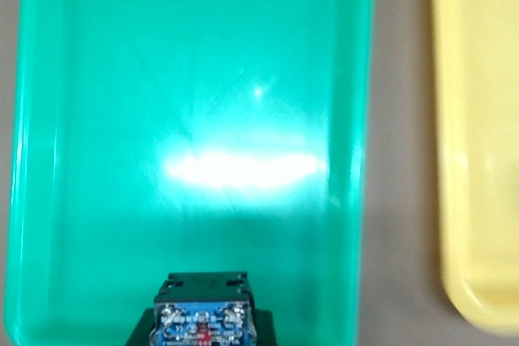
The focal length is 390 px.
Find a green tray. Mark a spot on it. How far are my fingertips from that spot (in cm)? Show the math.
Where the fingertips would meet: pixel (209, 333), depth: about 16.4 cm
Green tray: pixel (191, 114), depth: about 29.5 cm
Ahead = object depth - fingertip depth = 29.5 - 16.4 = 13.1 cm
Right of the fingertips: about -2.3 cm
Down from the fingertips: about -12.0 cm
Distance = sqrt(ahead^2 + right^2 + down^2) = sqrt(13.1^2 + (-2.3)^2 + (-12.0)^2) = 17.9 cm
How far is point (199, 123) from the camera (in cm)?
29.5
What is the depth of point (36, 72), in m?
0.280
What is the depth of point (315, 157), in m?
0.289
